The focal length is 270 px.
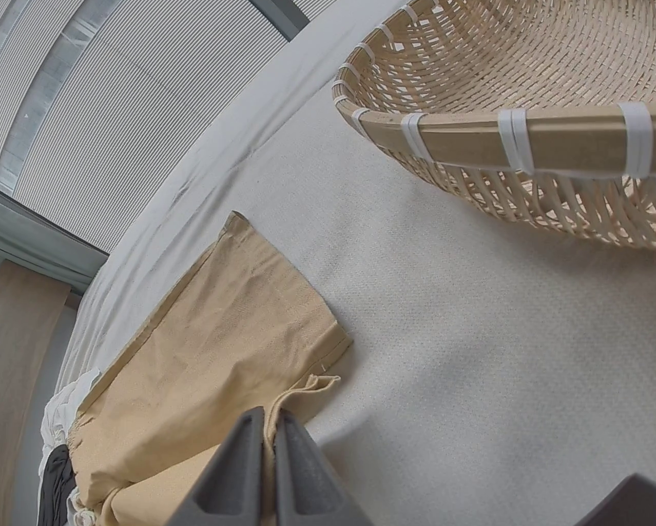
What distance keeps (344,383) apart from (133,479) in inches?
6.69

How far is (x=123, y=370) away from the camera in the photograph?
0.30 m

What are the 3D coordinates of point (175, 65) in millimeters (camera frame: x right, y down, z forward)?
(-556, -801, 794)

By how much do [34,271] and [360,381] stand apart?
1551mm

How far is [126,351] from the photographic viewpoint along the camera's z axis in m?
0.30

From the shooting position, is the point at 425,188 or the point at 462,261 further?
the point at 425,188

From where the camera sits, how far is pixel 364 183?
8.33 inches

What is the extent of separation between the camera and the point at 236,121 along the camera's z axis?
588mm

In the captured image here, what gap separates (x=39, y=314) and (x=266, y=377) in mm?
1347

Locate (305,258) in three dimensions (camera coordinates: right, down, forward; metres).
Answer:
(-0.018, -0.003, 0.208)

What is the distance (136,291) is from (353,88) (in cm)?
50.0

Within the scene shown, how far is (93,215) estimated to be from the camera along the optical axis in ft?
3.04

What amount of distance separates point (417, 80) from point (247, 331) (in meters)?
0.24

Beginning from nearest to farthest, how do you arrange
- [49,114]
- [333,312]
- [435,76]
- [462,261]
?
[462,261], [333,312], [435,76], [49,114]

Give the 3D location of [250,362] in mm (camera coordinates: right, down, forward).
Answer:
(-44, 59, 146)

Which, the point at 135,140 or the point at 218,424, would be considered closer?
the point at 218,424

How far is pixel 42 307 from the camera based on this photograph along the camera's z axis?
2.456 ft

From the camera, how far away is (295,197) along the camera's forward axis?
10.27 inches

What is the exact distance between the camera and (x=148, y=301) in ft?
1.21

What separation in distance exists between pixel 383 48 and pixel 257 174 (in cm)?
21.9

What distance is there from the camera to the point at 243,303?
8.18 inches

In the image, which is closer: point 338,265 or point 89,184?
point 338,265

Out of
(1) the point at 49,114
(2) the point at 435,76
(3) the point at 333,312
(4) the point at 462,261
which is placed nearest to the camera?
(4) the point at 462,261
